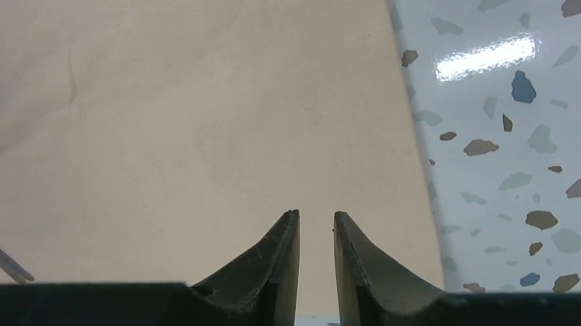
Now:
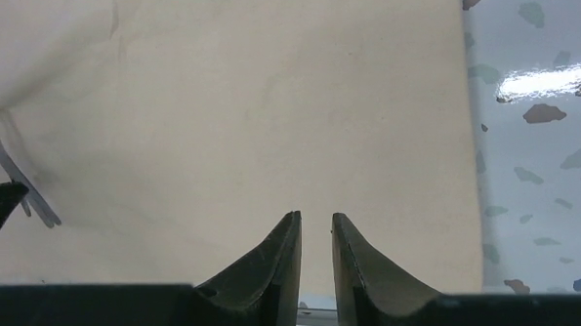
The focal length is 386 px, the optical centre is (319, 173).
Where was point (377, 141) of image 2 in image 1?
[339, 180]
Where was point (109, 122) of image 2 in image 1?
[77, 182]
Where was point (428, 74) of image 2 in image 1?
[378, 121]
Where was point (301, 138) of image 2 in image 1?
[269, 183]
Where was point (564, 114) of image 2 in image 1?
[497, 146]
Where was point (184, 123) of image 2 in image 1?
[154, 178]
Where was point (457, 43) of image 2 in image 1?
[401, 94]
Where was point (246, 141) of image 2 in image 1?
[217, 189]
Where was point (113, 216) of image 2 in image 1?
[90, 267]
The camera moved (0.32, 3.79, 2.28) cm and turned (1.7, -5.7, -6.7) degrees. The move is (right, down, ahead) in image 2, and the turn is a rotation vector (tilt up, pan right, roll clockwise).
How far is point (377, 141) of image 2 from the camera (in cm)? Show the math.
Same point in image 1: (339, 180)
Lens distortion: small
Without the rotation = (339, 180) rotated by (-1.7, 5.7, 6.7) degrees = (376, 196)
Shift in y = 196 - 141 = 55 px
Pixels from centre = 196 - 173 = 23 px
Depth = (focal length * move down - pixels from centre * move ahead) / shift = (386 * 3.79 - 23 * 2.28) / 55 = (1462.94 - 52.44) / 55 = 1410.5 / 55 = 25.6 cm
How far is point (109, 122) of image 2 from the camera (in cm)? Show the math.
Same point in image 1: (77, 182)
Lens distortion: small
Without the rotation = (77, 182) rotated by (-1.7, 5.7, 6.7) degrees = (127, 168)
Shift in y = 168 - 122 = 46 px
Pixels from centre = 168 - 173 = -5 px
Depth = (focal length * move down - pixels from centre * move ahead) / shift = (386 * 3.79 - (-5) * 2.28) / 46 = (1462.94 - (-11.4)) / 46 = 1474.34 / 46 = 32.1 cm
